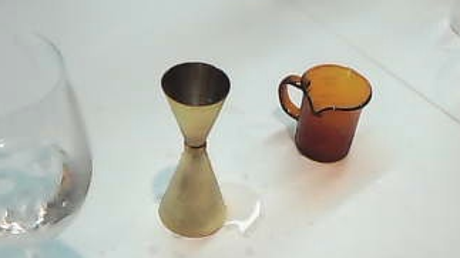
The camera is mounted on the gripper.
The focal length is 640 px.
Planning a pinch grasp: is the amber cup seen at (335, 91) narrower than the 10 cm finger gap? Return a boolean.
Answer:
True
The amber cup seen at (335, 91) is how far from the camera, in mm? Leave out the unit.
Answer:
536
